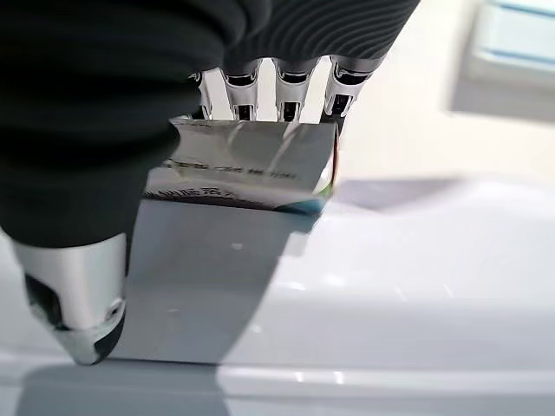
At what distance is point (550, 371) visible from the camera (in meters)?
0.113

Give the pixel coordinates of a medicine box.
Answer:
(247, 164)
